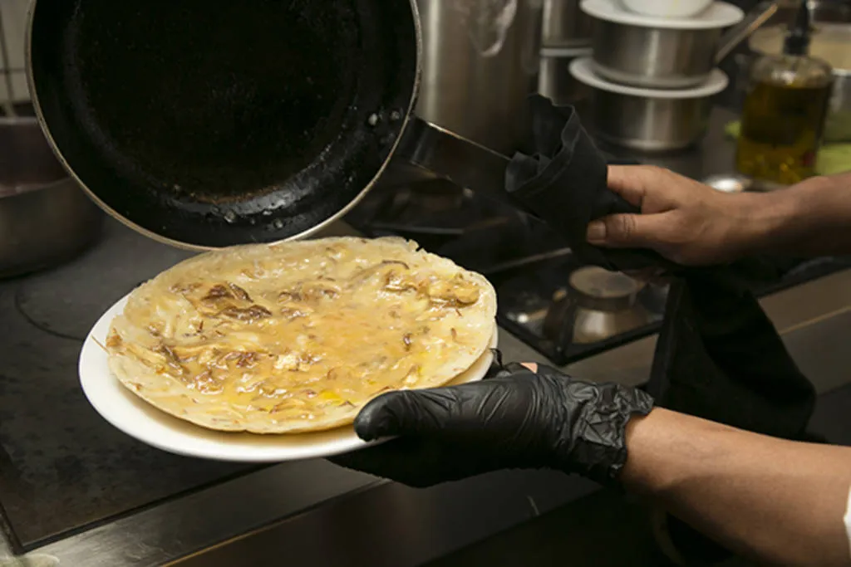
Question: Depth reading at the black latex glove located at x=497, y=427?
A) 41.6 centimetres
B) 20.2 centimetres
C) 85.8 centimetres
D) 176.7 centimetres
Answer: C

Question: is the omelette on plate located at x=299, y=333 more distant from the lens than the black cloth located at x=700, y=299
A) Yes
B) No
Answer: B

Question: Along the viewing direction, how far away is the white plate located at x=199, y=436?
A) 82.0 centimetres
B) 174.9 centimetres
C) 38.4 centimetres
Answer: A

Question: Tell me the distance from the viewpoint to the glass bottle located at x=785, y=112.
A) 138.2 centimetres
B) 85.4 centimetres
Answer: A

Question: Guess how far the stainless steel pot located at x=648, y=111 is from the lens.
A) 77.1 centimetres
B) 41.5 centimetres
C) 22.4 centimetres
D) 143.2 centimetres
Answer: D

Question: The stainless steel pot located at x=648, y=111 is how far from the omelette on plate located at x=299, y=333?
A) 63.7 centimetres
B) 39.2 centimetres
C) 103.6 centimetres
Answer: A

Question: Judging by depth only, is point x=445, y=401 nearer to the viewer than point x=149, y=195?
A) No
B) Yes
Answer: B

